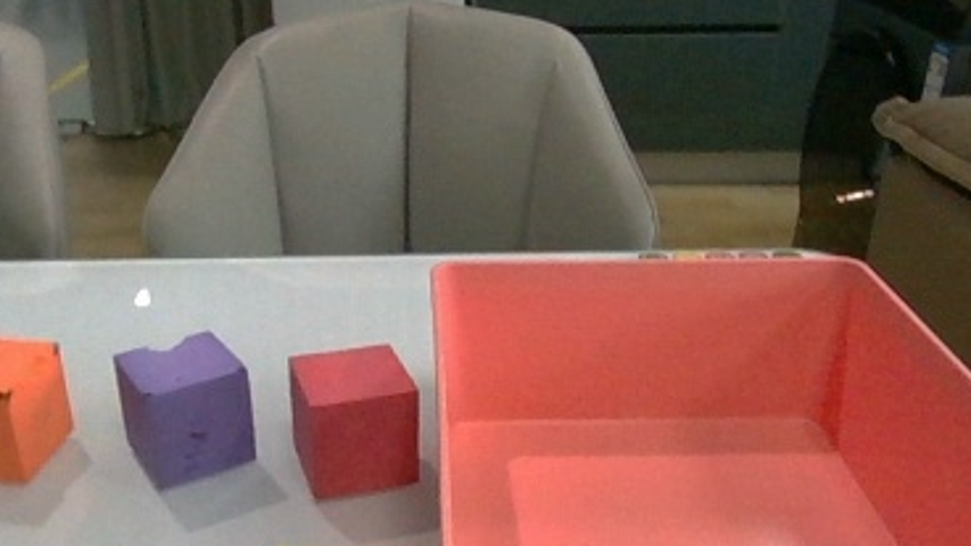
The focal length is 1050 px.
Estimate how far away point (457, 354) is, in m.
0.627
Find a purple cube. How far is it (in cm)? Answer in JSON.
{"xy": [186, 396], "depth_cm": 57.0}
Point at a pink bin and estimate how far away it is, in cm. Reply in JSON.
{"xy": [732, 489], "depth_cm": 57.9}
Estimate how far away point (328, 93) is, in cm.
106.6
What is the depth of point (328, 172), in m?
1.081
